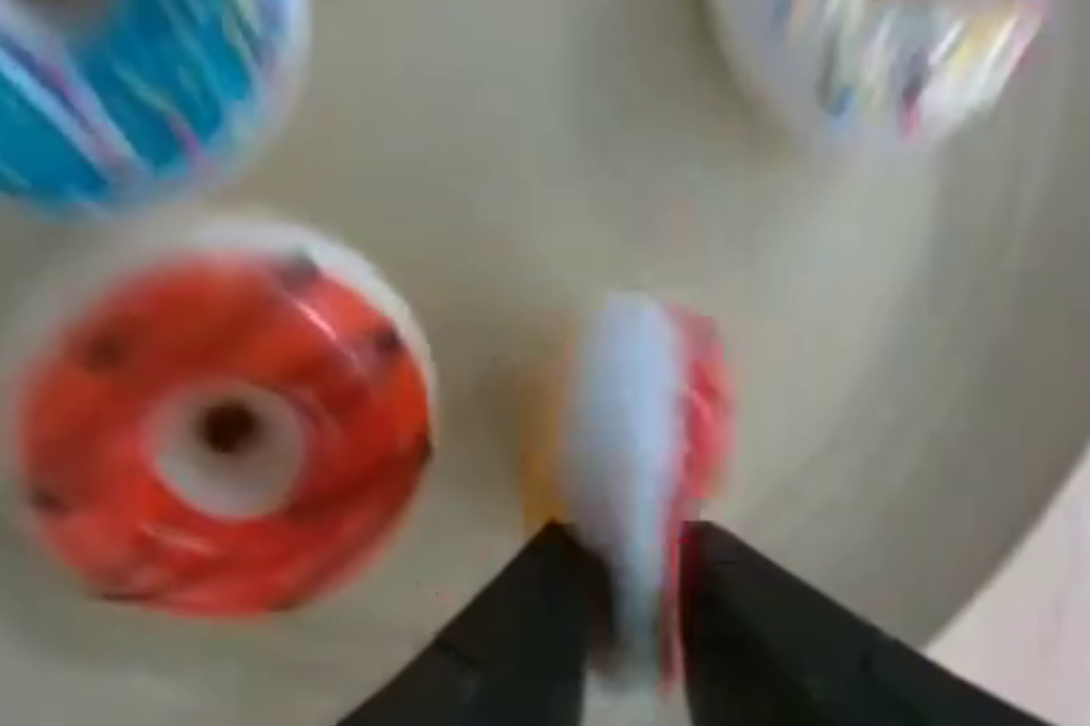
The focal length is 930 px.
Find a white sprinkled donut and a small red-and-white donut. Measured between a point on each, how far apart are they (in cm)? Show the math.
White sprinkled donut: at (880, 9), depth ≈ 11.3 cm
Small red-and-white donut: at (633, 476), depth ≈ 9.6 cm
Offset across the image ≈ 6.5 cm
Depth offset = 11.3 − 9.6 = 1.7 cm
Total distance = √(offset across the image² + depth offset²) = √(6.5² + 1.7²) = 6.7 cm
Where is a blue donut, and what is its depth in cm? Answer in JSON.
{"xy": [12, 21], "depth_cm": 8.2}
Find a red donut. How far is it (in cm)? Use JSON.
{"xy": [223, 431], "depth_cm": 10.1}
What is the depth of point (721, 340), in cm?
13.9
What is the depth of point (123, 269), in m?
0.092
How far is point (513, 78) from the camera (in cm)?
11.6
